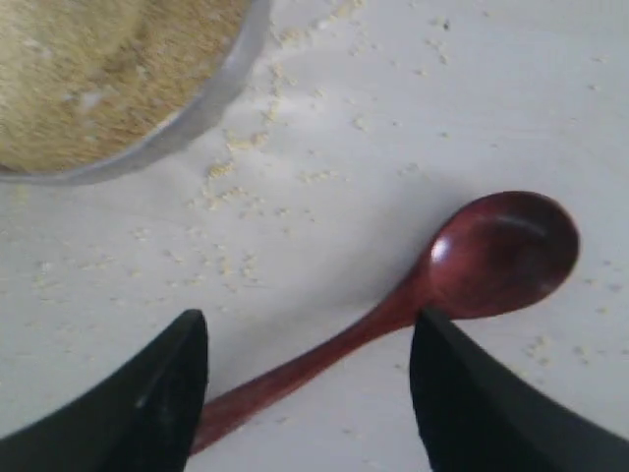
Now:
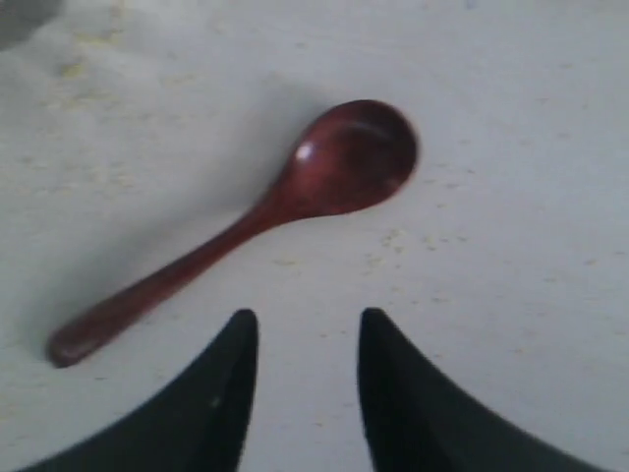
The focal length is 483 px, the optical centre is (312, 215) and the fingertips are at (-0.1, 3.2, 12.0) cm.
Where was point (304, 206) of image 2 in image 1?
[435, 307]
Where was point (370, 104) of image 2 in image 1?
[521, 196]
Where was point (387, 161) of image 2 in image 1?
[539, 261]
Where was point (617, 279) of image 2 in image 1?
out of view
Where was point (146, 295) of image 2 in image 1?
[256, 396]
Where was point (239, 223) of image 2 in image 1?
[361, 323]
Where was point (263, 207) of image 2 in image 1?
[390, 307]
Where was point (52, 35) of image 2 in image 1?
[207, 140]
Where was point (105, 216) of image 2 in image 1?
[229, 310]
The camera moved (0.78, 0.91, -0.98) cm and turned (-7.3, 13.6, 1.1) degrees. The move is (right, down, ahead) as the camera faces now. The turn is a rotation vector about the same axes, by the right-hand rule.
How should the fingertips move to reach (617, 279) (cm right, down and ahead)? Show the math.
Same point in image 1: out of view, so can't triangulate
Estimated depth: about 21.9 cm
Right of the camera = (x - centre x) * depth / focal length = (617 - 312) * 21.9 / 483 = 13.8 cm
Down from the camera = (y - centre y) * depth / focal length = (279 - 215) * 21.9 / 483 = 2.9 cm
Offset = (right, down, depth) - fingertips = (13.8, 2.9, 21.9) - (-0.1, 3.2, 12.0) = (13.9, -0.3, 9.9) cm
Between the fingers? no
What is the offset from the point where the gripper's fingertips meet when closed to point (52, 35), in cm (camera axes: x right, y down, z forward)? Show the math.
Same point in image 1: (207, 140)
Lens distortion: too large to triangulate
Estimated depth: about 19.3 cm
Right of the camera: about -10.2 cm
Down from the camera: about -7.1 cm
Offset = (right, down, depth) - fingertips = (-10.2, -7.1, 19.3) - (-0.1, 3.2, 12.0) = (-10.1, -10.3, 7.3) cm
Between the fingers? no
